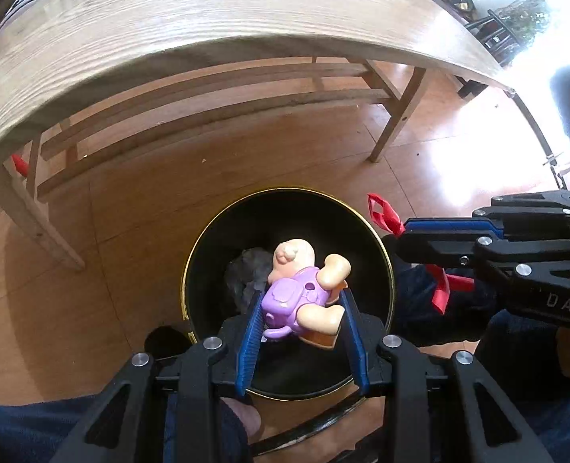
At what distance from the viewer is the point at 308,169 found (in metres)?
0.595

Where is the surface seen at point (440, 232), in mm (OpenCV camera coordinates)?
(78, 0, 106)

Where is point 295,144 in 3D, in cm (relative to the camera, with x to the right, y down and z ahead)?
(2.5, -22.6, 60.7)

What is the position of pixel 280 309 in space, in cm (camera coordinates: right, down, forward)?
(-0.2, 3.4, 10.3)

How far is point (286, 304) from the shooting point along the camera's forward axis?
104 millimetres

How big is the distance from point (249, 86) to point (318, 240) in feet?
1.777

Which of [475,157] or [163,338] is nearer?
[163,338]

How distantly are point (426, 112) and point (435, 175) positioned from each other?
0.326 m

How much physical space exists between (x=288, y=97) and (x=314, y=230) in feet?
0.730

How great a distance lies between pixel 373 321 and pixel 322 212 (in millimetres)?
236

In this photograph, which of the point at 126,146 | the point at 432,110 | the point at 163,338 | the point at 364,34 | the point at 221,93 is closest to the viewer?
the point at 364,34

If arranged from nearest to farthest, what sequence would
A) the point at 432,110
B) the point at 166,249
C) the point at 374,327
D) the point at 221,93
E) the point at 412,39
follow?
the point at 374,327, the point at 412,39, the point at 166,249, the point at 221,93, the point at 432,110

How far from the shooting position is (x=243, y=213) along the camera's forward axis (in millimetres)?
293

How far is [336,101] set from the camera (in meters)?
0.396

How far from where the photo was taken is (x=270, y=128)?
1.982 ft

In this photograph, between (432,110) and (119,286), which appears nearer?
(119,286)

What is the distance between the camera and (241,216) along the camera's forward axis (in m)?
0.301

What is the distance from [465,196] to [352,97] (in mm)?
651

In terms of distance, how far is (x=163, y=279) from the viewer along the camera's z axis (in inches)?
17.79

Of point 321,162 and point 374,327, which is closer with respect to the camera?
point 374,327

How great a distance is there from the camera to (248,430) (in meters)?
0.297

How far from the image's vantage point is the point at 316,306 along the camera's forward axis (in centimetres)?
10.4

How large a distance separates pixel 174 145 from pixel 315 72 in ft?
1.202
